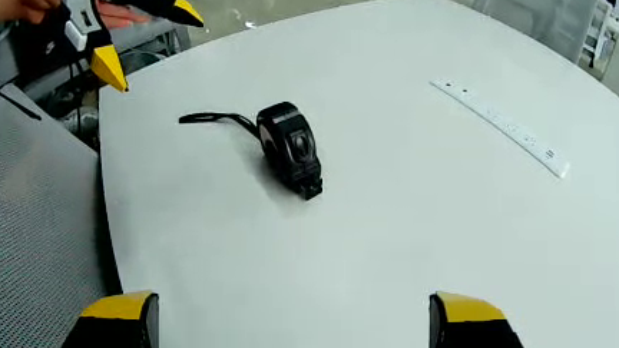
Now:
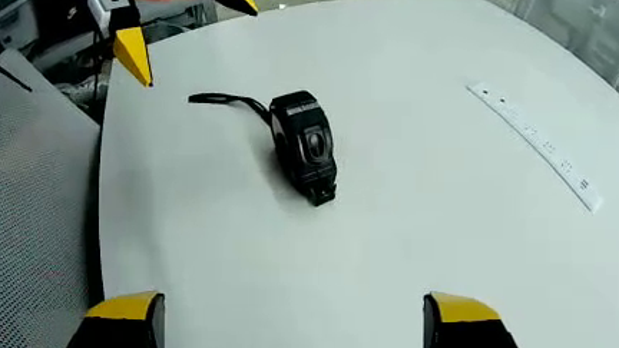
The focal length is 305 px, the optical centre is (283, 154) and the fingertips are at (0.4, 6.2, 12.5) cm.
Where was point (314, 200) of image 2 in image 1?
[304, 195]
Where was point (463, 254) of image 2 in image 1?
[444, 235]
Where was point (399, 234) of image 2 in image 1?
[383, 220]
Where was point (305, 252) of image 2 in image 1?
[302, 242]
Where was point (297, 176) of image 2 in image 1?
[287, 176]
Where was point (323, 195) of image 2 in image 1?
[311, 190]
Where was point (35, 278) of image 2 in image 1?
[55, 292]
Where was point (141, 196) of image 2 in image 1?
[146, 210]
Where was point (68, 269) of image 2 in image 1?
[85, 283]
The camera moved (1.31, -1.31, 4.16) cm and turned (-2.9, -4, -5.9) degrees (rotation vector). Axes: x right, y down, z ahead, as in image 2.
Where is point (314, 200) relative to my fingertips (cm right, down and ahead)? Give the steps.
In image 1: (304, 195)
Lens distortion: small
Without the rotation = (304, 195) rotated by (2.9, 4, 5.9) degrees = (322, 183)
Parallax in y = 183 - 200 = -17 px
Pixels from centre = 183 - 154 = 29 px
Depth = (focal length * move down - pixels from centre * move ahead) / parallax = (305 * (-1.31) - 29 * 4.16) / (-17) = (-399.55 - 120.64) / (-17) = -520.19 / (-17) = 30.6 cm
Right of the camera = (x - centre x) * depth / focal length = (314 - 283) * 30.6 / 305 = 3.1 cm
Down from the camera = (y - centre y) * depth / focal length = (200 - 154) * 30.6 / 305 = 4.6 cm
From the fingertips = (right, down, depth) - fingertips = (3.1, 4.6, 30.6) - (0.4, 6.2, 12.5) = (2.7, -1.6, 18.1) cm
Is that point where the fingertips would close? no
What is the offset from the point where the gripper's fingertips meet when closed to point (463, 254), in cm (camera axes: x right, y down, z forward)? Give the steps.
In image 1: (444, 235)
Lens distortion: too large to triangulate
Estimated depth ≈ 25.0 cm
Right of the camera ≈ 17.7 cm
Down from the camera ≈ 9.8 cm
From the fingertips = (right, down, depth) - fingertips = (17.7, 9.8, 25.0) - (0.4, 6.2, 12.5) = (17.3, 3.6, 12.5) cm
Is that point where the fingertips would close? no
